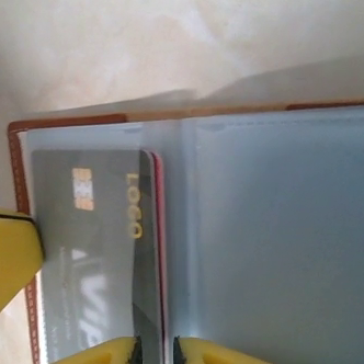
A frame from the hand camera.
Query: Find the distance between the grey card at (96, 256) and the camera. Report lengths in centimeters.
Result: Approximately 10.8 cm.
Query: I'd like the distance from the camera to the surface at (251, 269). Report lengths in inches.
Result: 3.1 in.
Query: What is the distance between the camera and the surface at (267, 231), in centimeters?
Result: Roughly 7.5 cm.
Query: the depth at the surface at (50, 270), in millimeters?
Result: Close to 130 mm.
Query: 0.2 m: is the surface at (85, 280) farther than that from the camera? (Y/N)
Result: N
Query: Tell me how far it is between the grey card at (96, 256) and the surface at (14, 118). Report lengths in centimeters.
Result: ~6.4 cm
